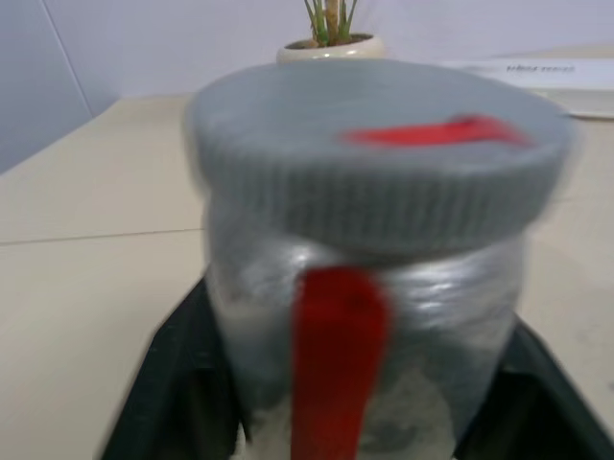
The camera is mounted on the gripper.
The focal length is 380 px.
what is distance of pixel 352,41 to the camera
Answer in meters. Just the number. 0.385
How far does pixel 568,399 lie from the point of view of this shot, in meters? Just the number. 0.061
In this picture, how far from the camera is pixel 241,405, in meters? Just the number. 0.066
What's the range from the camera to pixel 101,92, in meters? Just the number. 0.670
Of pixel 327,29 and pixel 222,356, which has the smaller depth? pixel 222,356
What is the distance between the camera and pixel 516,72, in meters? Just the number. 0.374
